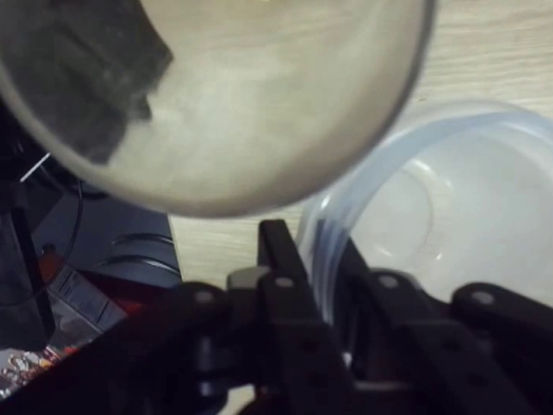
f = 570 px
> Check whether the distance from the camera to the surface at (359,346) is below 0.077 m.
Nope.
> How far is the surface at (359,346) away from the surface at (450,39)? Answer in meters. Number only.
0.202
> How far do you reckon the surface at (67,271) is from the surface at (247,242)? Answer in meters. Number only.
0.393
> What's the range from the camera to the surface at (450,39)? Answer in meters. Number only.
0.291
> Can you tell if the surface at (247,242) is more than 0.6 m away from the camera?
Nope.
> What's the difference between how far the surface at (9,321) is and how far the surface at (225,343) is from the camera? Answer in meters. Number only.
0.297
> How far is the surface at (67,271) from me, looking through this camera? Answer in meters. Number only.
0.687
> Is the surface at (442,40) less than 0.1 m from the camera?
Nope.
